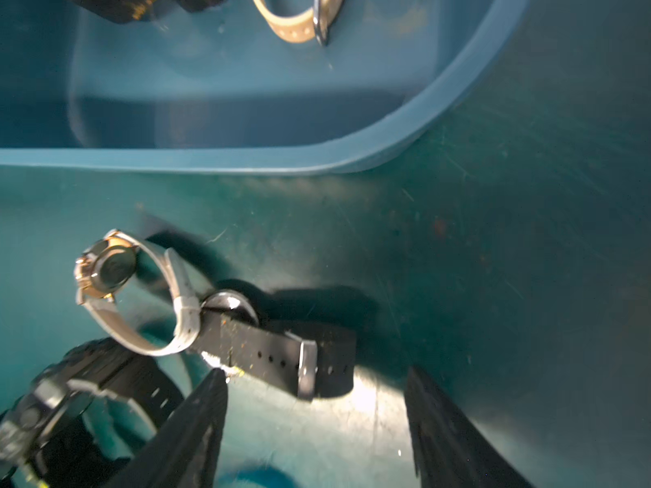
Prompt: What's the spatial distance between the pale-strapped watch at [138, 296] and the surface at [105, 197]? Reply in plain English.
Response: That's roughly 63mm.

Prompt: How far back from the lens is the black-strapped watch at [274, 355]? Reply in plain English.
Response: Approximately 110mm.

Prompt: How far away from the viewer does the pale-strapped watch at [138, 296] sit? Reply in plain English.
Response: The pale-strapped watch at [138, 296] sits about 158mm away.

